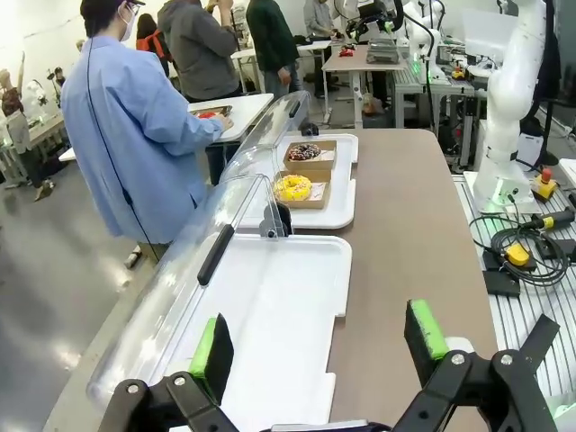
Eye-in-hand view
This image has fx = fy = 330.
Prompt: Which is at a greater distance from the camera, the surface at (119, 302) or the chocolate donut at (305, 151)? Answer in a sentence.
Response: Seen from the camera, of the surface at (119, 302) and the chocolate donut at (305, 151) the further one is the surface at (119, 302).

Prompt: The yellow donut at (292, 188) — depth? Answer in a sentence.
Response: In this image, the depth of the yellow donut at (292, 188) is roughly 29.6 inches.

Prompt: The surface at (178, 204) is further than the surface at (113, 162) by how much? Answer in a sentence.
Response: The camera's distance to the surface at (178, 204) is greater than its distance to the surface at (113, 162) by 4.6 inches.

